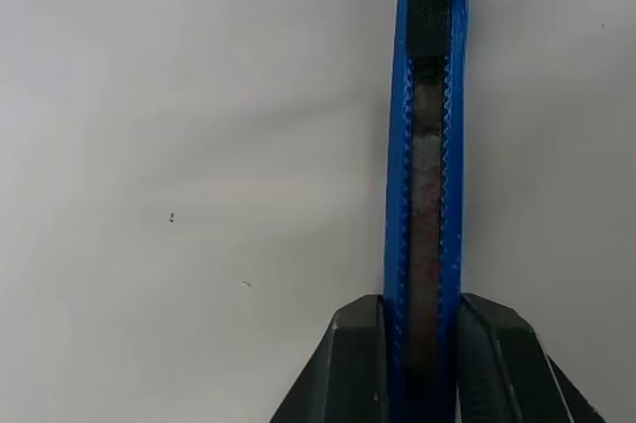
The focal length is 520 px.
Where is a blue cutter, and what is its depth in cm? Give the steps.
Position in the image: (425, 224)
Endpoints: (386, 214), (461, 218)
Span in pixels = sqrt((461 - 386)^2 + (218 - 214)^2) = 75 px
Actual span: about 1.4 cm
Depth = focal length * actual span / span in pixels = 520 * 1.4 / 75 = 9.7 cm
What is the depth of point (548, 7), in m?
0.10
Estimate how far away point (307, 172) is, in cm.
10.7
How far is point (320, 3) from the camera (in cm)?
11.0
